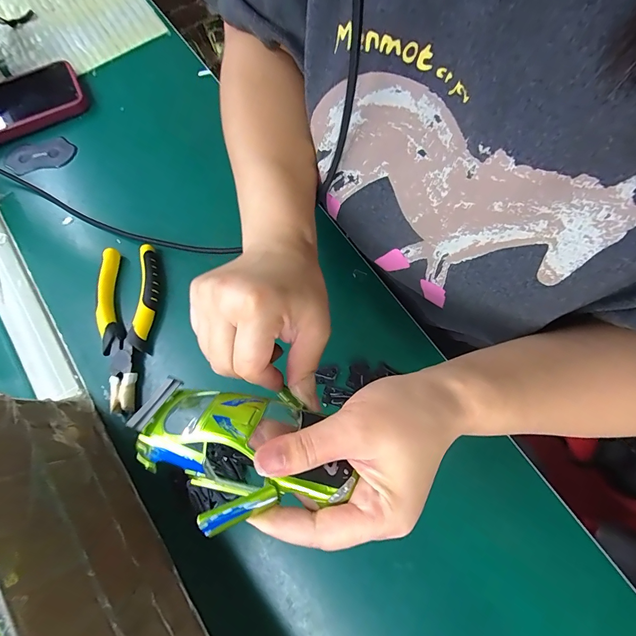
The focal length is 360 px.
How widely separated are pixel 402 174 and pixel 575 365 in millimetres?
168

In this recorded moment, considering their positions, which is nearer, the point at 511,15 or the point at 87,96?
the point at 511,15

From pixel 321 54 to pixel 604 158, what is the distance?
174 millimetres

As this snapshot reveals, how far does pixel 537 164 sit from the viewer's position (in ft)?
0.58

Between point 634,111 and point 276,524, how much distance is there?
0.24m

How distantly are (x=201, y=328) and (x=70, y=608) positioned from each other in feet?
0.52

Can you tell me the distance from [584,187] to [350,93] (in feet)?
0.44

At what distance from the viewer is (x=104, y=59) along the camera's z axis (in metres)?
0.47

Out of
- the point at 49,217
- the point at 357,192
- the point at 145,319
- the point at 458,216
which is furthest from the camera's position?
the point at 49,217

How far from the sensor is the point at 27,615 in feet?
0.53

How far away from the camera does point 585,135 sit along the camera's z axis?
0.528 ft

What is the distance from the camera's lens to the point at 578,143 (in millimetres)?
164

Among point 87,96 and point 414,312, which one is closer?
point 414,312

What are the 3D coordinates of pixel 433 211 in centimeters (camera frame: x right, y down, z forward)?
(7.4, -6.8, 23.2)

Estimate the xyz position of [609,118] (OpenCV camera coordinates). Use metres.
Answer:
(0.122, -0.084, 0.153)

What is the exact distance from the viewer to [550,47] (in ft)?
0.53

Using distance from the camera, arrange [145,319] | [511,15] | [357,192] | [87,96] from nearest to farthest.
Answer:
[511,15] < [357,192] < [145,319] < [87,96]

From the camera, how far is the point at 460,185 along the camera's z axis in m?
0.21

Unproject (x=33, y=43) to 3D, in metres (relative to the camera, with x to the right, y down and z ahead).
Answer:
(-0.382, -0.367, 0.484)

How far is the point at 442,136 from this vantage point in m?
0.21

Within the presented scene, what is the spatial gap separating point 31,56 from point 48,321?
0.38 metres

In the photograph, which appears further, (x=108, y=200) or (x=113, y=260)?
(x=108, y=200)

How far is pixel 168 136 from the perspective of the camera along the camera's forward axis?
0.45m
